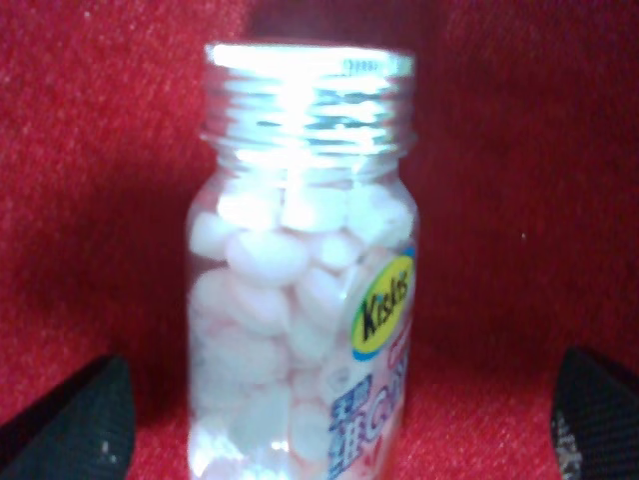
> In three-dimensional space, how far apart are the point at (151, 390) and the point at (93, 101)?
Just about 0.059 m.
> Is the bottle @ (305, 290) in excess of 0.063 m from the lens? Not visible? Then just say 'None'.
yes
